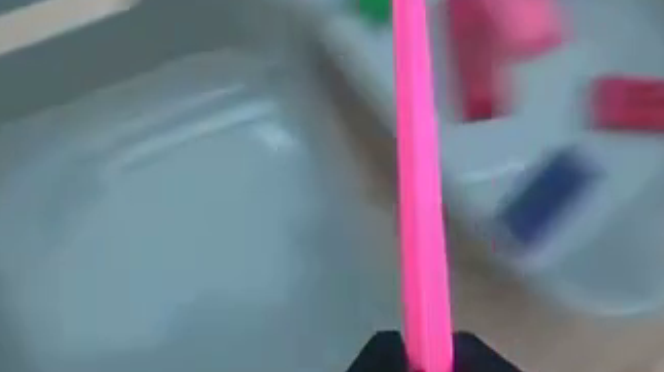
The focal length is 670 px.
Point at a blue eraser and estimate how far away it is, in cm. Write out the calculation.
Position in the image: (558, 183)
Edge pixels: (509, 233), (582, 160)
Size in the image = √((582 - 509)² + (233 - 160)²) = 103 px
Actual size ≈ 4.3 cm
Depth = focal length × actual size / size in the image = 670 × 4.3 / 103 = 28.0 cm
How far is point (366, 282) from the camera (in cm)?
25.9
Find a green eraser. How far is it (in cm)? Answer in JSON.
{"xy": [371, 1], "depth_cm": 25.8}
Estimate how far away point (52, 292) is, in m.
0.242
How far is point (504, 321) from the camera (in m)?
0.267
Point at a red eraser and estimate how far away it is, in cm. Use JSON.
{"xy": [475, 52], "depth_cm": 26.2}
